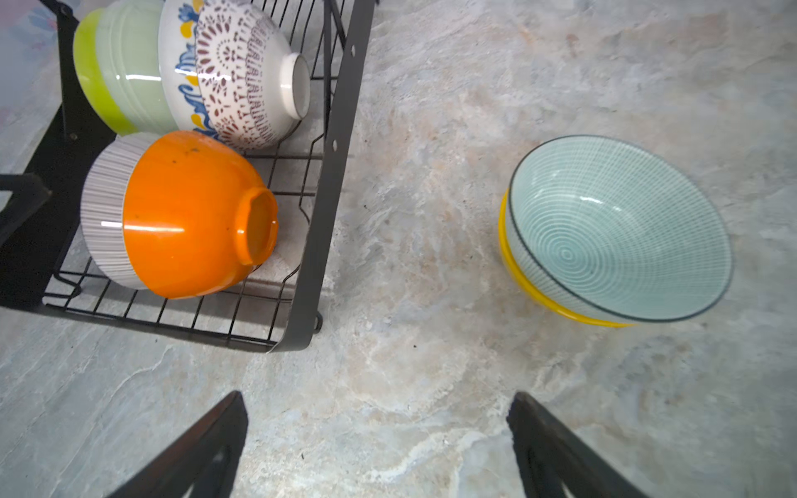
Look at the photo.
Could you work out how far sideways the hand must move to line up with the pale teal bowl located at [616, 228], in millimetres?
From here, 162 millimetres right.
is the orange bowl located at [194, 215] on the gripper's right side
No
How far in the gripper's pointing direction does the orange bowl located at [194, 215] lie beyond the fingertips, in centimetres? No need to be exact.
11 centimetres.
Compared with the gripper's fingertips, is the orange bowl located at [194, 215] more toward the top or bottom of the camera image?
The orange bowl located at [194, 215] is nearer the top of the camera image than the gripper's fingertips.
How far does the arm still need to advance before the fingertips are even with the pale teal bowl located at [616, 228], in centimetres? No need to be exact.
12 centimetres.
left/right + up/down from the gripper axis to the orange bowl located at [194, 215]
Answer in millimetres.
You'd move 121 millimetres left and 25 millimetres up.
